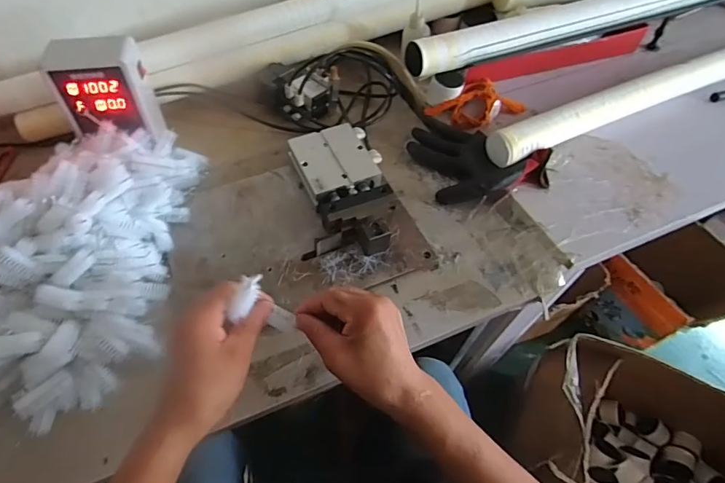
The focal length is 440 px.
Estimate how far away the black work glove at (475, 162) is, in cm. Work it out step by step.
Edge pixels: (406, 148), (548, 186)
Physical size: about 21.0 cm
Size in the image = sqrt((548 - 406)^2 + (186 - 148)^2) = 147 px
Depth = focal length * physical size / size in the image = 440 * 21.0 / 147 = 62.9 cm
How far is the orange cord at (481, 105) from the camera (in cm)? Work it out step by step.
Edge pixels: (424, 112), (525, 109)
Physical size: about 15.9 cm
Size in the image = sqrt((525 - 424)^2 + (112 - 109)^2) = 101 px
Depth = focal length * physical size / size in the image = 440 * 15.9 / 101 = 69.3 cm
